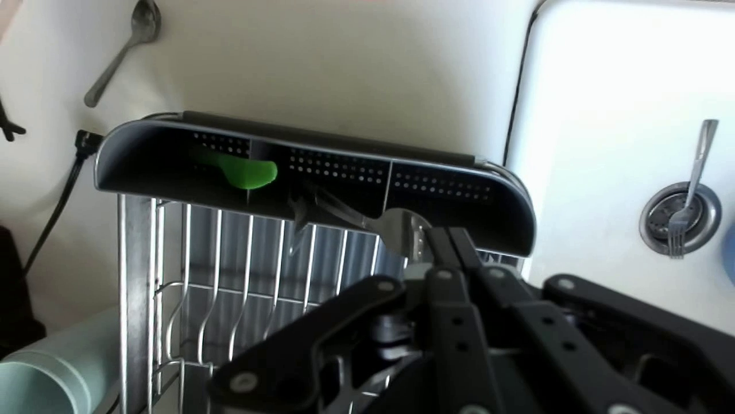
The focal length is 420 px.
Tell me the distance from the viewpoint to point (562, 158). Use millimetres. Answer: 600
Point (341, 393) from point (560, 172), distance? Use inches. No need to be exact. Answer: 23
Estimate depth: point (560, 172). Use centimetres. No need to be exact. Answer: 61
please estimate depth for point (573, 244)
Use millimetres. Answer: 638
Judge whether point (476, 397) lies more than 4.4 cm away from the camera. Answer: yep
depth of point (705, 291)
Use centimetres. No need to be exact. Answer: 65
